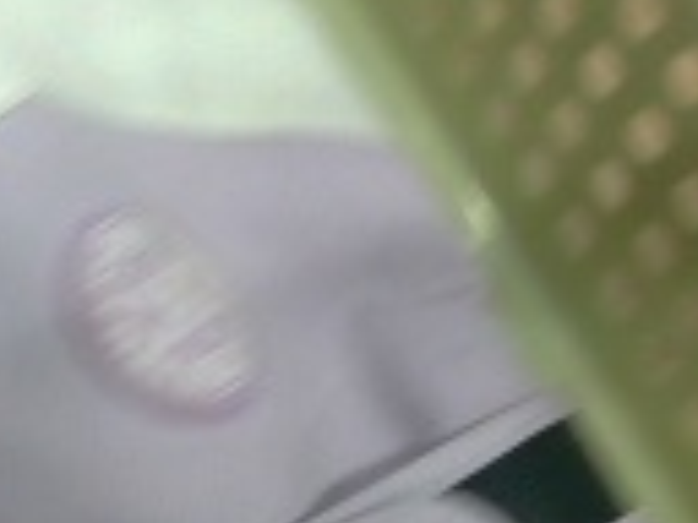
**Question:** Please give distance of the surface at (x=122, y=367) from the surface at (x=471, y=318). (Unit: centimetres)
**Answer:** 5.3

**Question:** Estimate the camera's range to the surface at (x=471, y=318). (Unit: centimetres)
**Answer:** 17.1

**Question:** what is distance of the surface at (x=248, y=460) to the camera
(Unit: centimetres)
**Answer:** 14.2

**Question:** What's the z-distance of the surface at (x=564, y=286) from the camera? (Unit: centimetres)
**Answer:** 23.6

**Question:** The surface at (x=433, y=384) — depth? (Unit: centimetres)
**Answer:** 16.1

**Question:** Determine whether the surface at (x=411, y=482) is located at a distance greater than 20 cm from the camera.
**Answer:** nope

